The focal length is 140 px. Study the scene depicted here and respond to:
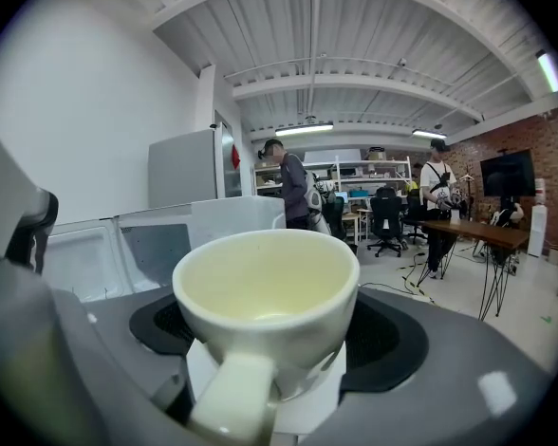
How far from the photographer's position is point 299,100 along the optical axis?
2063 mm

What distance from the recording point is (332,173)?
2.963 meters

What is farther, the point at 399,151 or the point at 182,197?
the point at 399,151

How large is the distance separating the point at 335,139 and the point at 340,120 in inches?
20.46

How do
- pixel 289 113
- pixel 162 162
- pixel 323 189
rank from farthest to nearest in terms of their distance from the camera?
pixel 289 113, pixel 323 189, pixel 162 162

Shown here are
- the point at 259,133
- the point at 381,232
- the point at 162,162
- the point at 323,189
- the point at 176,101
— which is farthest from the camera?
the point at 259,133

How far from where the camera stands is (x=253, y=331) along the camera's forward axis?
42mm

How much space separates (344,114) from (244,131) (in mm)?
2258

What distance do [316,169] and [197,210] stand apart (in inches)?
147.82

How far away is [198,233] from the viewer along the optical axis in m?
0.171

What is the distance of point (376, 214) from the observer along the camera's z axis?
6.991ft

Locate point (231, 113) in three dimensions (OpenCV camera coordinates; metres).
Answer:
(-0.659, -1.529, 1.630)

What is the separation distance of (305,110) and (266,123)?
0.925 m

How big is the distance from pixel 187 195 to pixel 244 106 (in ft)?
7.967

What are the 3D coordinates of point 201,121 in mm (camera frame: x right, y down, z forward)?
(-813, -1069, 1198)

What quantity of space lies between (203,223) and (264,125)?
11.594 ft

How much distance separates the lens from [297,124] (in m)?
2.938

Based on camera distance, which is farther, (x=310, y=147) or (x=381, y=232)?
(x=310, y=147)

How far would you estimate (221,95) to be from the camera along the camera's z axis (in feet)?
4.374

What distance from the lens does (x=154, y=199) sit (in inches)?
27.87

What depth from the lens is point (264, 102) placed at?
6.888 feet

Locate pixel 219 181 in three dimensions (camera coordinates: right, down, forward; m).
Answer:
(-0.314, -0.218, 0.705)

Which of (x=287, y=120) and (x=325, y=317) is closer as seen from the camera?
(x=325, y=317)
